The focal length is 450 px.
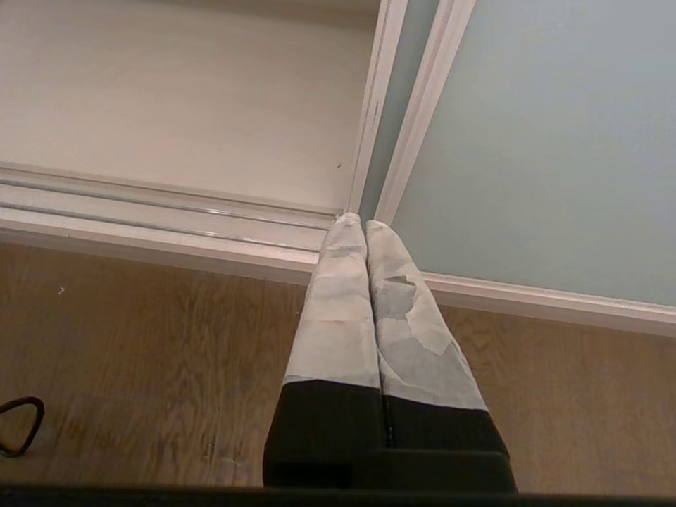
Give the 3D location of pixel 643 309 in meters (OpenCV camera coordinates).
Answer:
(0.503, 0.092, 0.762)

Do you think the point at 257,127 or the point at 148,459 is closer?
the point at 148,459

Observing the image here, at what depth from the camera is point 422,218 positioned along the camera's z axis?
2.001 feet

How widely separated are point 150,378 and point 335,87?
59.2cm

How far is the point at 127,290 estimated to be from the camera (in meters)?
0.720

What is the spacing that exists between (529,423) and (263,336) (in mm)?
429

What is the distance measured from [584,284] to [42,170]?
904 millimetres

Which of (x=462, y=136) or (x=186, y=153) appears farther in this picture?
(x=186, y=153)

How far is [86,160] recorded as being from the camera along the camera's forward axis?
751 millimetres

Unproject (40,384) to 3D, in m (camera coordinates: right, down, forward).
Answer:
(-0.439, 0.194, 0.647)

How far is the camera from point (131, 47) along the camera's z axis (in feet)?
2.757

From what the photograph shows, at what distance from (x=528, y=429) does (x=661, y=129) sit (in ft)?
1.521

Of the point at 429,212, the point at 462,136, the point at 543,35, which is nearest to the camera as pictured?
the point at 543,35

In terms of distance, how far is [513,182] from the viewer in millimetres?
520

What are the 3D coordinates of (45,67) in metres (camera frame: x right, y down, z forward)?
(-0.541, -0.343, 0.812)

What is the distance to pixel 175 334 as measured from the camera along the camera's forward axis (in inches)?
27.52

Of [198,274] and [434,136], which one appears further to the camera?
[198,274]

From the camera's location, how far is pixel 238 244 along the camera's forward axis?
718 millimetres

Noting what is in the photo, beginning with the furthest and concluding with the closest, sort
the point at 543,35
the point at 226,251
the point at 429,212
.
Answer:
the point at 226,251, the point at 429,212, the point at 543,35

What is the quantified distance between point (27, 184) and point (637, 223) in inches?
35.45

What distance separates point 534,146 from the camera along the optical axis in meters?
0.464

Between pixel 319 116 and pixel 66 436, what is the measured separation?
0.644m

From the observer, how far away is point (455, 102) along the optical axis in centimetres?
41.8
